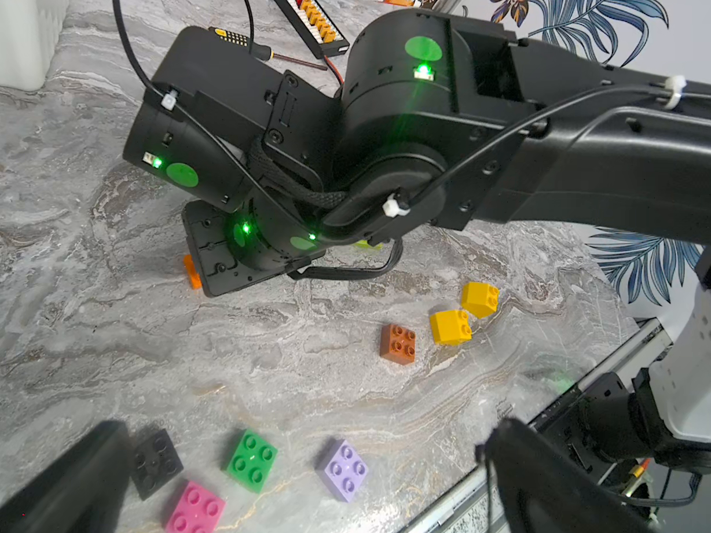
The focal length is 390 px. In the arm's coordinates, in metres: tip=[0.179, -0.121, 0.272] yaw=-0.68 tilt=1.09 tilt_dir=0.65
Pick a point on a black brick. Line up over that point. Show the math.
Black brick: at (156, 463)
Spot straight below the gripper: (176, 473)
Offset right in the picture: about -0.015 m
Offset up in the picture: about 0.006 m
Picture right, in the arm's axes = (cos(yaw), sin(yaw)) = (cos(-0.68), sin(-0.68)) = (0.778, -0.629)
Picture up, in the arm's axes = (-sin(yaw), cos(yaw)) = (0.629, 0.778)
Move = offset right * picture right + offset up * picture up = -0.015 * (0.778, -0.629) + 0.006 * (0.629, 0.778) = (-0.008, 0.014) m
New position = tip + move = (0.179, -0.121) + (-0.008, 0.014) = (0.171, -0.107) m
Distance to move = sqrt((-0.008)^2 + 0.014^2) = 0.016 m
Lined up already (within 0.02 m)? 0.016 < 0.02, so yes
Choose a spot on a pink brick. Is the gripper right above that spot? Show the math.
Pink brick: at (194, 515)
Spot straight below the gripper: (176, 473)
Offset right in the picture: about 0.017 m
Offset up in the picture: about -0.025 m
Picture right, in the arm's axes = (cos(yaw), sin(yaw)) = (cos(-0.68), sin(-0.68)) = (0.778, -0.629)
Picture up, in the arm's axes = (-sin(yaw), cos(yaw)) = (0.629, 0.778)
Move = offset right * picture right + offset up * picture up = 0.017 * (0.778, -0.629) + (-0.025) * (0.629, 0.778) = (-0.002, -0.030) m
New position = tip + move = (0.179, -0.121) + (-0.002, -0.030) = (0.177, -0.151) m
Distance to move = sqrt((-0.002)^2 + (-0.030)^2) = 0.030 m
Lined up (within 0.02 m)? 0.030 >= 0.02, so no
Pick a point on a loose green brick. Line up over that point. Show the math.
Loose green brick: at (252, 459)
Spot straight below the gripper: (176, 473)
Offset right in the picture: about 0.057 m
Offset up in the picture: about 0.009 m
Picture right, in the arm's axes = (cos(yaw), sin(yaw)) = (cos(-0.68), sin(-0.68)) = (0.778, -0.629)
Picture up, in the arm's axes = (-sin(yaw), cos(yaw)) = (0.629, 0.778)
Move = offset right * picture right + offset up * picture up = 0.057 * (0.778, -0.629) + 0.009 * (0.629, 0.778) = (0.050, -0.029) m
New position = tip + move = (0.179, -0.121) + (0.050, -0.029) = (0.229, -0.150) m
Distance to move = sqrt(0.050^2 + (-0.029)^2) = 0.058 m
Lined up already (within 0.02 m)? 0.058 >= 0.02, so no
